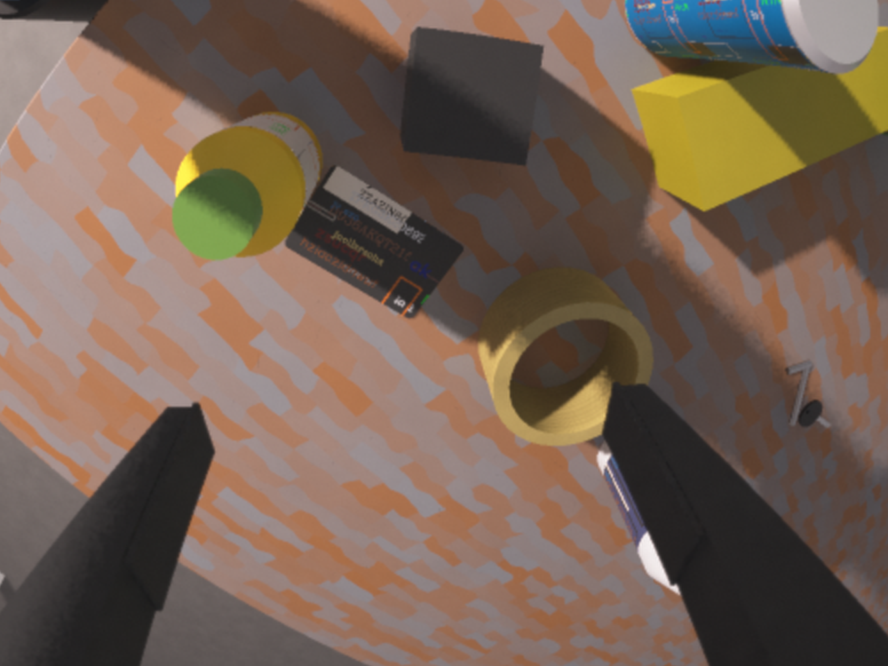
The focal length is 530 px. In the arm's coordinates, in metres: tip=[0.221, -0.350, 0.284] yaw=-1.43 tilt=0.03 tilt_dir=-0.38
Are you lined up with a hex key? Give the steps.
Hex key: pixel (800, 388)
Going straight down, the gripper lands at: (390, 181)
Error right in the image ≈ 0.327 m
Error up in the image ≈ -0.166 m
Image right, in the arm's axes = (cos(yaw), sin(yaw)) = (cos(-1.43), sin(-1.43)) = (0.140, -0.990)
Image up, in the arm's axes = (-sin(yaw), cos(yaw)) = (0.990, 0.140)
Move = error right · image right + error up · image up = 0.327 · (0.140, -0.990) + (-0.166) · (0.990, 0.140) = (-0.119, -0.347) m
Goal = tip + move = (0.221, -0.350) + (-0.119, -0.347) = (0.102, -0.697) m
Distance to move = √((-0.119)² + (-0.347)²) = 0.367 m
Lined up (within 0.02 m)? 0.367 ≥ 0.02, so no
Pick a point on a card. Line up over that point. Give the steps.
Card: pixel (372, 242)
Going straight down, the gripper lands at: (390, 181)
Error right in the image ≈ -0.013 m
Error up in the image ≈ -0.033 m
Image right, in the arm's axes = (cos(yaw), sin(yaw)) = (cos(-1.43), sin(-1.43)) = (0.140, -0.990)
Image up, in the arm's axes = (-sin(yaw), cos(yaw)) = (0.990, 0.140)
Move = error right · image right + error up · image up = -0.013 · (0.140, -0.990) + (-0.033) · (0.990, 0.140) = (-0.034, 0.008) m
Goal = tip + move = (0.221, -0.350) + (-0.034, 0.008) = (0.187, -0.342) m
Distance to move = √((-0.034)² + 0.008²) = 0.035 m
Lined up already (within 0.02 m)? 0.035 ≥ 0.02, so no
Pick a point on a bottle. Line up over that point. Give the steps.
Bottle: pixel (245, 187)
Going straight down, the gripper lands at: (390, 181)
Error right in the image ≈ -0.050 m
Error up in the image ≈ 0.025 m
Image right, in the arm's axes = (cos(yaw), sin(yaw)) = (cos(-1.43), sin(-1.43)) = (0.140, -0.990)
Image up, in the arm's axes = (-sin(yaw), cos(yaw)) = (0.990, 0.140)
Move = error right · image right + error up · image up = -0.050 · (0.140, -0.990) + 0.025 · (0.990, 0.140) = (0.018, 0.053) m
Goal = tip + move = (0.221, -0.350) + (0.018, 0.053) = (0.239, -0.297) m
Distance to move = √(0.018² + 0.053²) = 0.056 m
Lined up already (within 0.02 m)? 0.056 ≥ 0.02, so no
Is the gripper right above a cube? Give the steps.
Cube: pixel (469, 96)
Going straight down, the gripper lands at: (390, 181)
Error right in the image ≈ 0.034 m
Error up in the image ≈ 0.048 m
Image right, in the arm's axes = (cos(yaw), sin(yaw)) = (cos(-1.43), sin(-1.43)) = (0.140, -0.990)
Image up, in the arm's axes = (-sin(yaw), cos(yaw)) = (0.990, 0.140)
Move = error right · image right + error up · image up = 0.034 · (0.140, -0.990) + 0.048 · (0.990, 0.140) = (0.052, -0.027) m
Goal = tip + move = (0.221, -0.350) + (0.052, -0.027) = (0.273, -0.377) m
Distance to move = √(0.052² + (-0.027)²) = 0.059 m
Lined up (within 0.02 m)? 0.059 ≥ 0.02, so no
